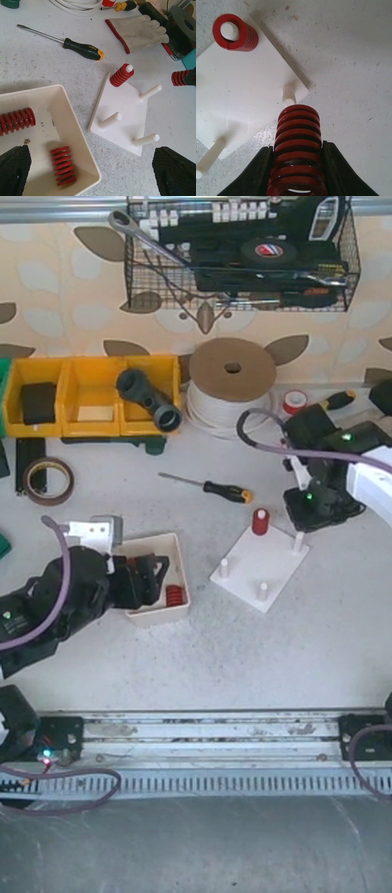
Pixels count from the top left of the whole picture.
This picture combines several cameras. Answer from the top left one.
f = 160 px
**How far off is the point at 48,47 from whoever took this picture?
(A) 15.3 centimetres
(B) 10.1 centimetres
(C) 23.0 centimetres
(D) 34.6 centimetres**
D

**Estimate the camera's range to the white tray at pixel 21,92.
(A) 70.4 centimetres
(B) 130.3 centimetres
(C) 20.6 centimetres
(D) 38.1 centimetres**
C

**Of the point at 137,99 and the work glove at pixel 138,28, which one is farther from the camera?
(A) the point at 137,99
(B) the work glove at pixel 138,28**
B

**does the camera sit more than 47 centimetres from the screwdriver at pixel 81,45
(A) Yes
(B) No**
B

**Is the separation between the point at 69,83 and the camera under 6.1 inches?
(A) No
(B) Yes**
A

